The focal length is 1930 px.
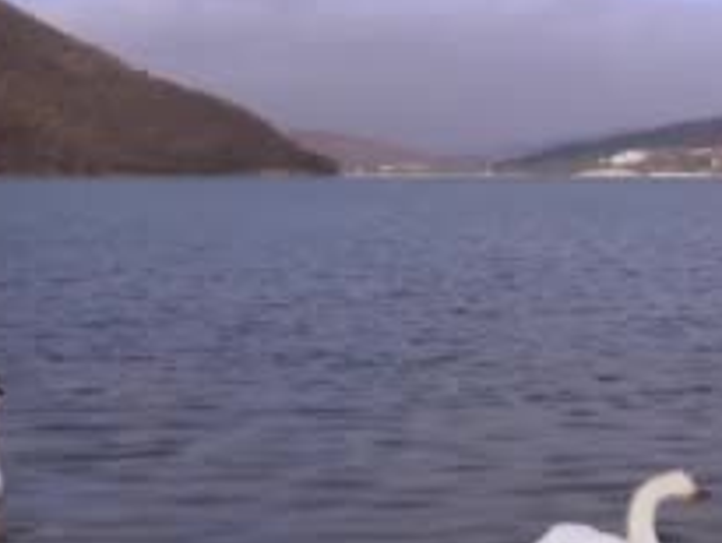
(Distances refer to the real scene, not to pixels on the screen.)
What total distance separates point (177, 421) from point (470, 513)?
573 cm

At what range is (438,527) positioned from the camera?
1444 centimetres

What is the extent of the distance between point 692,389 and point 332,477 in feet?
24.5

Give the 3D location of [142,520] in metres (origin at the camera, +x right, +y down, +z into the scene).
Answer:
(-1.68, 1.91, 14.76)

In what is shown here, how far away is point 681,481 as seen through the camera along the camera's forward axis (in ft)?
41.5

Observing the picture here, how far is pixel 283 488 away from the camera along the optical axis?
53.0 ft

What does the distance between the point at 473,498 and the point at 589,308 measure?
63.3 ft

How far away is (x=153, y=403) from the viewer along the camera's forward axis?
70.3ft

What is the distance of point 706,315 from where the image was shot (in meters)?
33.0

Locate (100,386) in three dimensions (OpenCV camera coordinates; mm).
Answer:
(-3130, 1376, 23111)

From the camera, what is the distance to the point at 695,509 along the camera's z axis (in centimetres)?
1509

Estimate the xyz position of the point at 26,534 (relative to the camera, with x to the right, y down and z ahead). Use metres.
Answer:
(-2.48, 1.95, 14.28)

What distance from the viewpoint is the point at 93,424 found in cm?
1989

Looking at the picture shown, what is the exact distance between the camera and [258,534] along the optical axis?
560 inches

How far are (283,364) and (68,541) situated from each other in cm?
1136

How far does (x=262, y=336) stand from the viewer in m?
29.1
